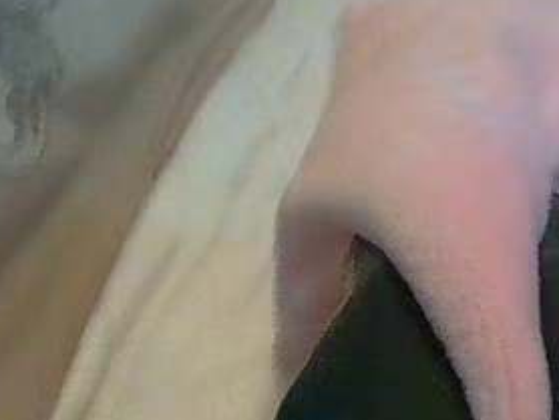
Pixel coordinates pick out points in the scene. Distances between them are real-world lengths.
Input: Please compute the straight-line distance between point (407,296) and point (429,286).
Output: about 0.3 centimetres
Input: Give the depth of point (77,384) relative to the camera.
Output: about 39.4 centimetres
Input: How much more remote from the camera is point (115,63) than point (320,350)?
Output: about 43.8 centimetres
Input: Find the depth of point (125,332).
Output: about 42.3 centimetres
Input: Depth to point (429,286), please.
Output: about 6.7 centimetres
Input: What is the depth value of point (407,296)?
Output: about 6.9 centimetres
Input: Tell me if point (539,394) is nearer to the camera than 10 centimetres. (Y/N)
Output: Y
